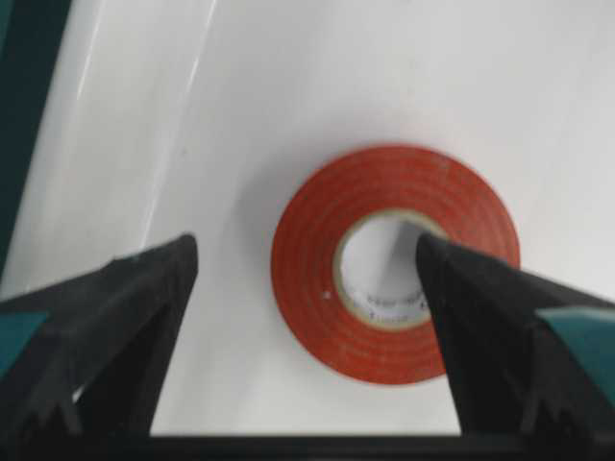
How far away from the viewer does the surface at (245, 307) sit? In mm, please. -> It's 207 mm away.
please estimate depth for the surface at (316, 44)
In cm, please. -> 19.2 cm.
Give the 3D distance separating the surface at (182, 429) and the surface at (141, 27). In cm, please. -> Looks like 13.6 cm.
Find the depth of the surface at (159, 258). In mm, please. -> Depth: 137 mm.
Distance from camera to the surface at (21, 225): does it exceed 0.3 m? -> No
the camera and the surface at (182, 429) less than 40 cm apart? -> Yes
